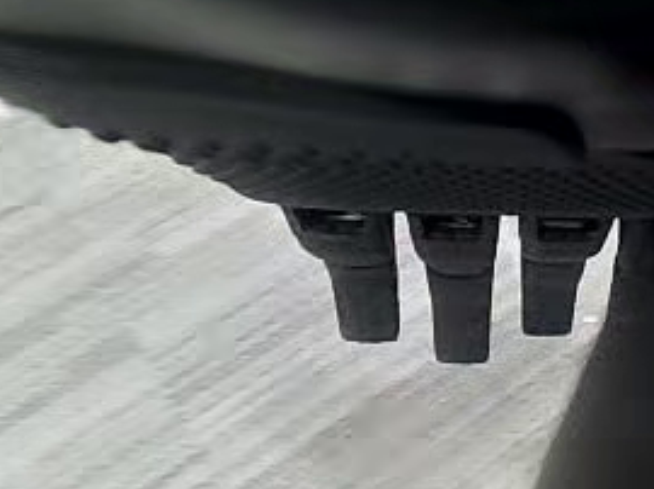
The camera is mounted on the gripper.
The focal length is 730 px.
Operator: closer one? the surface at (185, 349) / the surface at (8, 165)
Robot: the surface at (185, 349)
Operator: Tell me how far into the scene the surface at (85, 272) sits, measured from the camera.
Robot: 0.749 meters
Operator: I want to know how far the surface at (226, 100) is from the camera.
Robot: 0.066 meters
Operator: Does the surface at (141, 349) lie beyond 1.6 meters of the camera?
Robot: no
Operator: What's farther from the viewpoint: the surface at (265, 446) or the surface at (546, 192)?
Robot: the surface at (265, 446)
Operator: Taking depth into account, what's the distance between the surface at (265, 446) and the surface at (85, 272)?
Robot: 0.246 meters
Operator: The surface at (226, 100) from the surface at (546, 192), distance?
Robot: 0.029 meters
